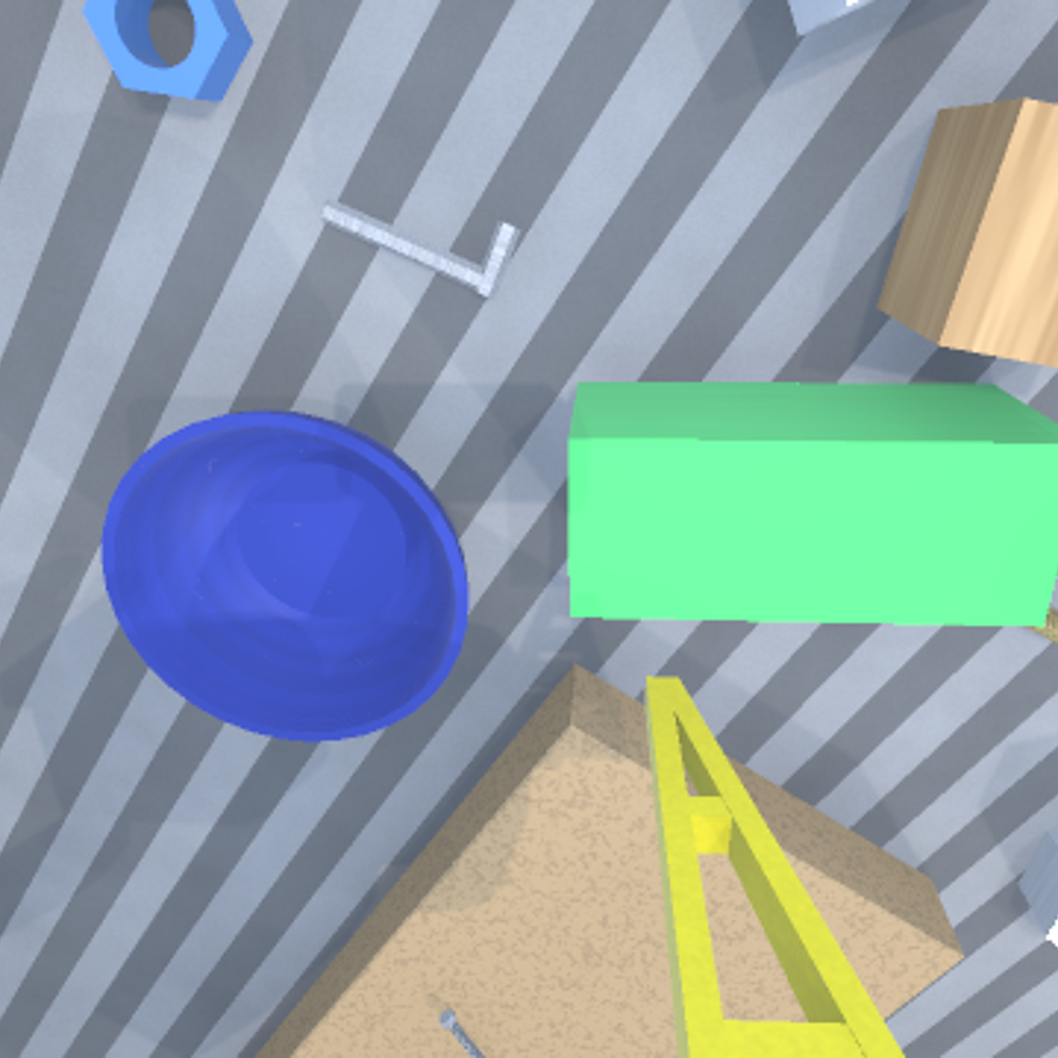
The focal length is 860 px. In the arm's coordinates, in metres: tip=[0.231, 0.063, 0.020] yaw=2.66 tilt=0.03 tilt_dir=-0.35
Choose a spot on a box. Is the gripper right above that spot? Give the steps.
Box: at (583, 912)
Where the gripper would land: (442, 415)
Offset right in the picture ≈ 0.040 m
Offset up in the picture ≈ -0.136 m
Picture right, in the arm's axes = (cos(yaw), sin(yaw)) = (cos(2.66), sin(2.66)) = (-0.886, 0.463)
Picture up, in the arm's axes = (-sin(yaw), cos(yaw)) = (-0.463, -0.886)
Move = offset right × picture right + offset up × picture up = 0.040 × (-0.886, 0.463) + (-0.136) × (-0.463, -0.886) = (0.028, 0.139) m
Goal = tip + move = (0.231, 0.063) + (0.028, 0.139) = (0.259, 0.202) m
Length of the move = √(0.028² + 0.139²) = 0.142 m
Lined up (within 0.02 m)? 0.142 ≥ 0.02, so no
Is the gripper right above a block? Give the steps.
Block: at (818, 504)
Where the gripper would land: (442, 415)
Offset right in the picture ≈ 0.085 m
Offset up in the picture ≈ -0.003 m
Picture right, in the arm's axes = (cos(yaw), sin(yaw)) = (cos(2.66), sin(2.66)) = (-0.886, 0.463)
Picture up, in the arm's axes = (-sin(yaw), cos(yaw)) = (-0.463, -0.886)
Move = offset right × picture right + offset up × picture up = 0.085 × (-0.886, 0.463) + (-0.003) × (-0.463, -0.886) = (-0.074, 0.042) m
Goal = tip + move = (0.231, 0.063) + (-0.074, 0.042) = (0.157, 0.105) m
Length of the move = √((-0.074)² + 0.042²) = 0.085 m
Lined up (within 0.02 m)? 0.085 ≥ 0.02, so no
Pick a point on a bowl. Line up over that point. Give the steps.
Bowl: at (286, 574)
Where the gripper would land: (442, 415)
Offset right in the picture ≈ -0.044 m
Offset up in the picture ≈ -0.046 m
Picture right, in the arm's axes = (cos(yaw), sin(yaw)) = (cos(2.66), sin(2.66)) = (-0.886, 0.463)
Picture up, in the arm's axes = (-sin(yaw), cos(yaw)) = (-0.463, -0.886)
Move = offset right × picture right + offset up × picture up = -0.044 × (-0.886, 0.463) + (-0.046) × (-0.463, -0.886) = (0.060, 0.020) m
Goal = tip + move = (0.231, 0.063) + (0.060, 0.020) = (0.291, 0.083) m
Length of the move = √(0.060² + 0.020²) = 0.063 m
Lined up before the move (within 0.02 m)? 0.063 ≥ 0.02, so no
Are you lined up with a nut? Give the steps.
Nut: at (142, 57)
Where the gripper would land: (442, 415)
Offset right in the picture ≈ -0.058 m
Offset up in the picture ≈ 0.078 m
Picture right, in the arm's axes = (cos(yaw), sin(yaw)) = (cos(2.66), sin(2.66)) = (-0.886, 0.463)
Picture up, in the arm's axes = (-sin(yaw), cos(yaw)) = (-0.463, -0.886)
Move = offset right × picture right + offset up × picture up = -0.058 × (-0.886, 0.463) + 0.078 × (-0.463, -0.886) = (0.015, -0.096) m
Goal = tip + move = (0.231, 0.063) + (0.015, -0.096) = (0.246, -0.033) m
Length of the move = √(0.015² + (-0.096)²) = 0.097 m
Lined up (within 0.02 m)? 0.097 ≥ 0.02, so no
